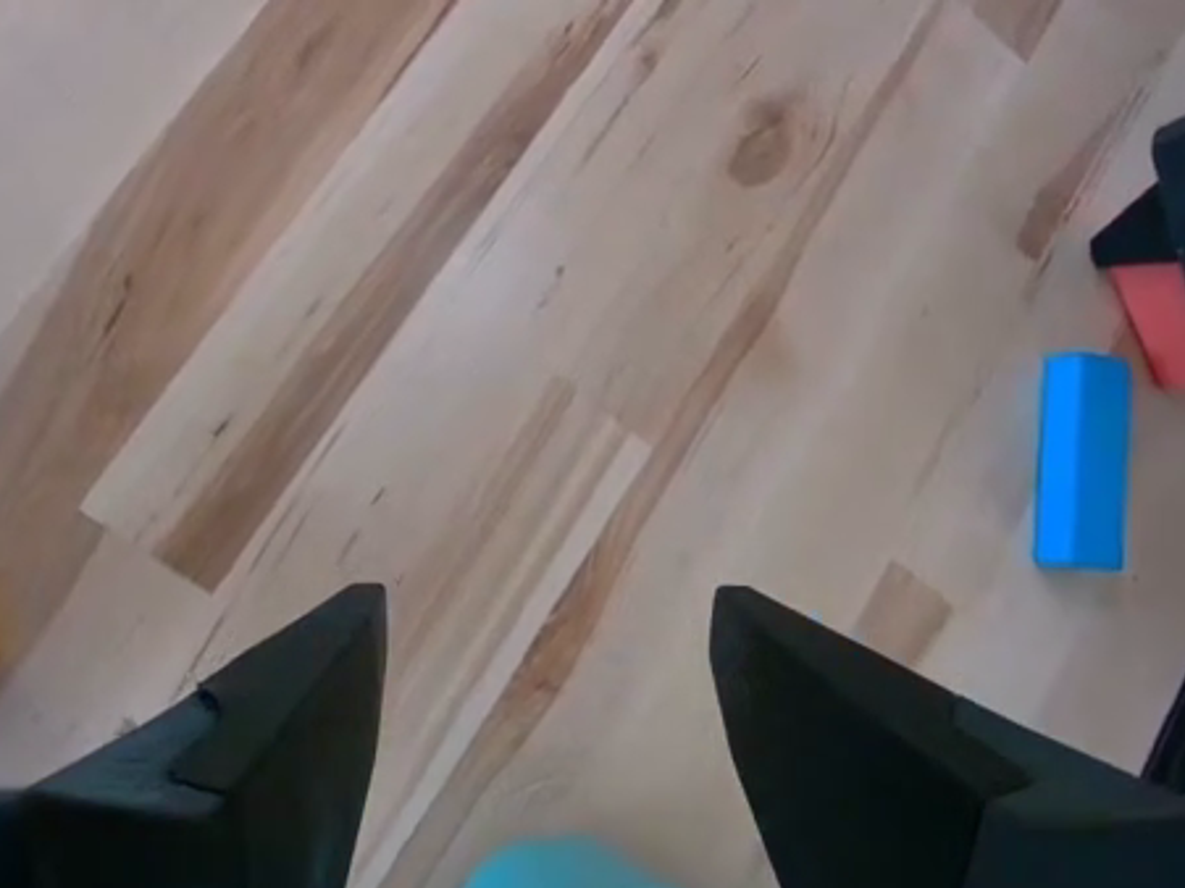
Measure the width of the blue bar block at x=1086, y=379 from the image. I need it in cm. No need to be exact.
~3 cm
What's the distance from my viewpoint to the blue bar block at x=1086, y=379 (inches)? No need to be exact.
~12 in
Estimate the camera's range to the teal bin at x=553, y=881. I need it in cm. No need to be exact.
~22 cm
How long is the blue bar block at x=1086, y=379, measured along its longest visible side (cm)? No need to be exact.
~8 cm
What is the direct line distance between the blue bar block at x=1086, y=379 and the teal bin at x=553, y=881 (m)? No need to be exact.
~0.25 m
